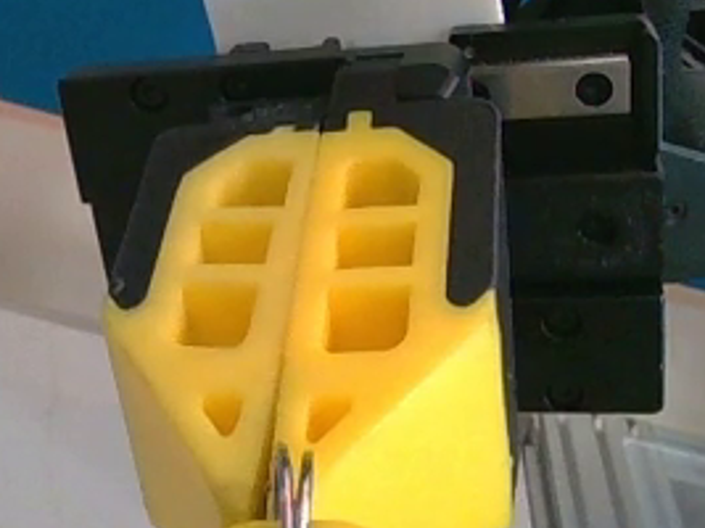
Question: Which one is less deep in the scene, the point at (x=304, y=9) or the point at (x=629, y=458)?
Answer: the point at (x=304, y=9)

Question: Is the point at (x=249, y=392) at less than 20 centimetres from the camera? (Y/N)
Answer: Y

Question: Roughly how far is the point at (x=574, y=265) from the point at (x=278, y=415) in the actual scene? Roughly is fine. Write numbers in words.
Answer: eight centimetres

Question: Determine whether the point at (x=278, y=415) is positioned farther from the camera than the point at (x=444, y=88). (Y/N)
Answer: N

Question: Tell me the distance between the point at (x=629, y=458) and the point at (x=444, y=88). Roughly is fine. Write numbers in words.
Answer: sixty-eight centimetres

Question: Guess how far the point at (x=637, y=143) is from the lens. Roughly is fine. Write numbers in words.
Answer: eighteen centimetres

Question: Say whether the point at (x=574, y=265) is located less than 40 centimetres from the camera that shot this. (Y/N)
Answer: Y

